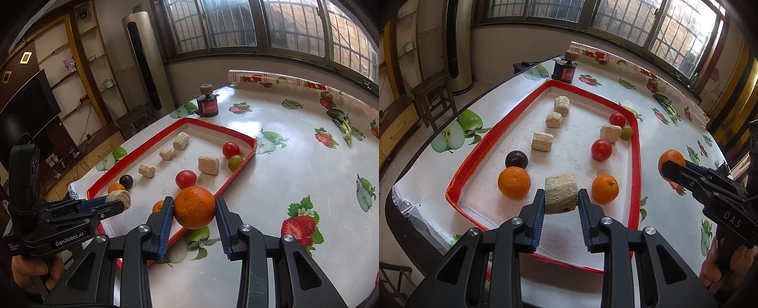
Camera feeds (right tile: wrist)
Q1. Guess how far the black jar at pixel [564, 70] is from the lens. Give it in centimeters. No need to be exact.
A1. Roughly 33 cm from the viewpoint.

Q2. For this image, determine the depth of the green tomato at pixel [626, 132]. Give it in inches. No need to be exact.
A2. Its depth is about 10 in.

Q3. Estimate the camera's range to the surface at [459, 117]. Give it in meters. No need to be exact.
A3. The depth is 0.19 m.

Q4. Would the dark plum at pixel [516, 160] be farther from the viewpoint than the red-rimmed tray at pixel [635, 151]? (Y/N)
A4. N

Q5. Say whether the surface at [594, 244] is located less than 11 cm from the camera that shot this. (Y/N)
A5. Y

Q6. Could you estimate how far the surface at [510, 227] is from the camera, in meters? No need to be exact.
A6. It's 0.07 m away.

